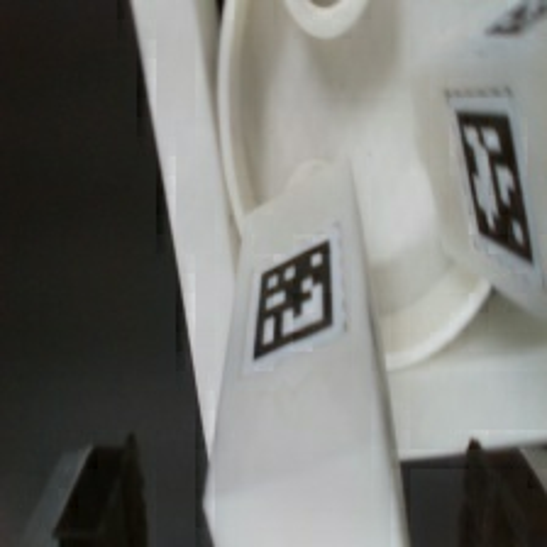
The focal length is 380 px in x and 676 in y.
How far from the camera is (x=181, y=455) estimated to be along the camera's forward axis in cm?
19.0

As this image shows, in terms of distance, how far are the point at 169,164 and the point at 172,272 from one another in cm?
4.5

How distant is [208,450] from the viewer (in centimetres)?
15.4

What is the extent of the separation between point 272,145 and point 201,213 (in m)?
0.032

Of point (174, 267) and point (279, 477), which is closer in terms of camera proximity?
point (279, 477)

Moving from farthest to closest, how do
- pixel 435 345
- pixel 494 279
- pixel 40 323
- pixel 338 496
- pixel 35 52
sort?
pixel 40 323 > pixel 35 52 > pixel 435 345 > pixel 494 279 > pixel 338 496

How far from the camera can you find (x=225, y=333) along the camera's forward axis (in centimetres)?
14.4

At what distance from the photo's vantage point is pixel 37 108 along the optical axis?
0.167m

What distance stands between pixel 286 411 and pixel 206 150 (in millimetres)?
72

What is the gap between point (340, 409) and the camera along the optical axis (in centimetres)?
7.1

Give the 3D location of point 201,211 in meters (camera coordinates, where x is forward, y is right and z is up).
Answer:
(0.136, -0.027, 0.012)

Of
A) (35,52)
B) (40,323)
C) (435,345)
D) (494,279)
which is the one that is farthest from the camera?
(40,323)

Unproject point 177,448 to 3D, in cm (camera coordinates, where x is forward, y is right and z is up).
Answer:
(19.0, -4.9, -4.9)

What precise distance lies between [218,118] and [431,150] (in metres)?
0.068

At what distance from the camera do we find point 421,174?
0.145 m

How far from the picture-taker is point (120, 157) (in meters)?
0.166

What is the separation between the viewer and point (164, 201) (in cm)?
16.7

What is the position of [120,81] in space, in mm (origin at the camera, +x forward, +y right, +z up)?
(161, -65, 44)

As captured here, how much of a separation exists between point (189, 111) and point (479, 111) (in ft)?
0.285

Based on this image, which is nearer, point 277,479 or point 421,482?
point 277,479

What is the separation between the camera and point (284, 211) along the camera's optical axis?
117 millimetres

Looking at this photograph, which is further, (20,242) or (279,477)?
(20,242)

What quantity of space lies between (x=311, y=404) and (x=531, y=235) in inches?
2.01
